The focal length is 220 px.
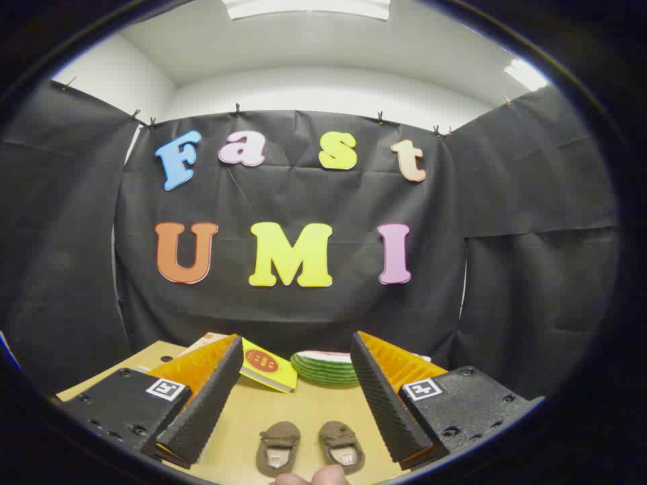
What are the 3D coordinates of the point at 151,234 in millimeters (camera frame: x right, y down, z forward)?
(-800, -46, 787)

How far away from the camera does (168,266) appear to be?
30.73 inches

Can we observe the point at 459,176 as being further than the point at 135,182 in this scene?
Yes

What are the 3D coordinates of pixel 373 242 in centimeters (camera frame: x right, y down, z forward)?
(21.6, -0.2, 91.6)

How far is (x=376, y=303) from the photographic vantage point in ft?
2.935

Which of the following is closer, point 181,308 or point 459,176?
point 181,308

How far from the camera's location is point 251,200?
2.863ft

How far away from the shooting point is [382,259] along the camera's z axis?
91.1cm

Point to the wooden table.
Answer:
(303, 417)

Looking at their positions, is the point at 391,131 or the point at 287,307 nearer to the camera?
the point at 287,307

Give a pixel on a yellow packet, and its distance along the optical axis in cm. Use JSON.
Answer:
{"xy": [268, 366], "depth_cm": 58.3}

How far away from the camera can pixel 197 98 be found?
2.889 ft

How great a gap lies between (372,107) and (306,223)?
0.885m

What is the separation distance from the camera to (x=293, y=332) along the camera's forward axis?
83.6 centimetres

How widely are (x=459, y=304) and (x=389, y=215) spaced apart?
2.153ft

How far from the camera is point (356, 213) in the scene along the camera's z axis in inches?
36.19

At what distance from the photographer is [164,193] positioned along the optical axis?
2.653 feet

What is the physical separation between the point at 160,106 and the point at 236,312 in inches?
62.43

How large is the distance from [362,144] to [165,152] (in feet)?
3.354
